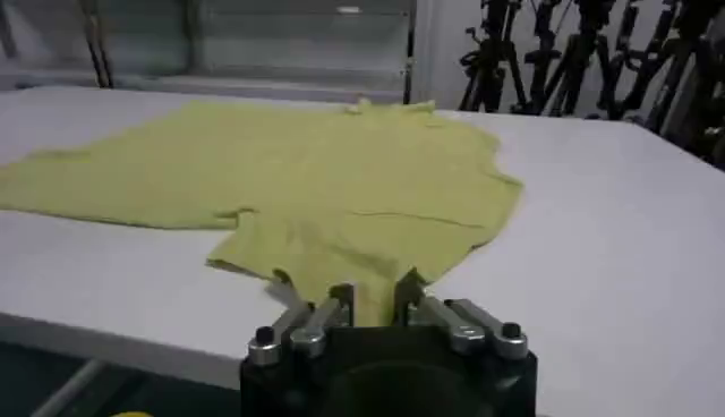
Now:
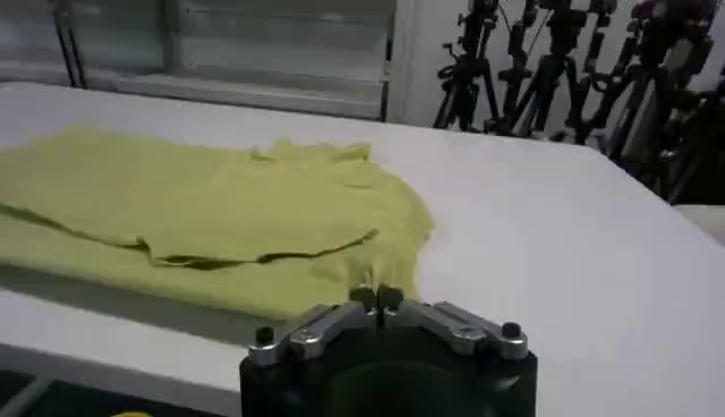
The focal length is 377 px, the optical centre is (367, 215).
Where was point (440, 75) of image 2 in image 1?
[462, 62]
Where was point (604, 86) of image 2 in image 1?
[638, 64]
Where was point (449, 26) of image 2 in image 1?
[472, 12]
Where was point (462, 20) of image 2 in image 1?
[485, 3]
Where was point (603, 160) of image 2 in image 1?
[647, 135]
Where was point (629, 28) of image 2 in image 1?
[665, 1]
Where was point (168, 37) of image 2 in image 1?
[190, 39]
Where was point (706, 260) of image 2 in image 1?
out of view
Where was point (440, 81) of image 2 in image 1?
[463, 67]
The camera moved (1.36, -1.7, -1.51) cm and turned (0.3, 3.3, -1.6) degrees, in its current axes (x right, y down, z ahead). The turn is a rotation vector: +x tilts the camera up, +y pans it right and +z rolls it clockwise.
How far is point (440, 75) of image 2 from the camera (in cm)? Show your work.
In image 1: (462, 62)
Lens distortion: small
With the camera's turn undone = (462, 62) rotated by (-0.3, -3.3, 1.6) degrees = (443, 69)
Disparity in y = 69 − 75 = -6 px, too small to triangulate
Depth ≈ 135.8 cm
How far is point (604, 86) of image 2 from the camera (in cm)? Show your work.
In image 1: (638, 64)
Lens distortion: small
With the camera's turn undone = (638, 64) rotated by (-0.3, -3.3, 1.6) degrees = (610, 79)
Disparity in y = 79 − 86 = -7 px, too small to triangulate
Depth ≈ 129.0 cm
